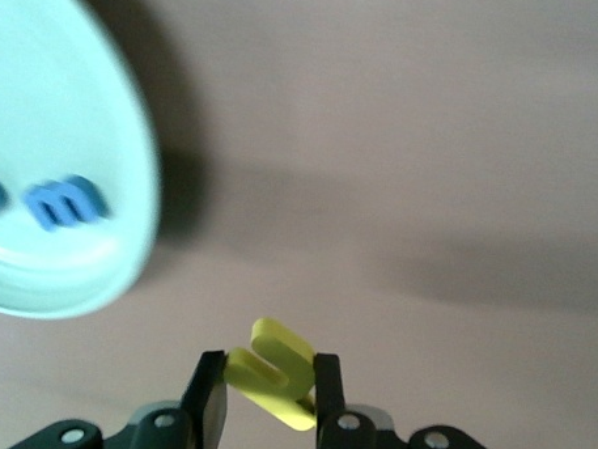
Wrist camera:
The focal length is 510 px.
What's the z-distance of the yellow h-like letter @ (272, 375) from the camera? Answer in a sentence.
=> From the viewpoint of this photo, the yellow h-like letter @ (272, 375) is 15.4 centimeters away.
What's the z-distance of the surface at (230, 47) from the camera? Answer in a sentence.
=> From the viewpoint of this photo, the surface at (230, 47) is 19.7 centimeters away.
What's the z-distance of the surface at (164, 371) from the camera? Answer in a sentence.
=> From the viewpoint of this photo, the surface at (164, 371) is 31.3 centimeters away.
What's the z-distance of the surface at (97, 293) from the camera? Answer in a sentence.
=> From the viewpoint of this photo, the surface at (97, 293) is 24.7 centimeters away.
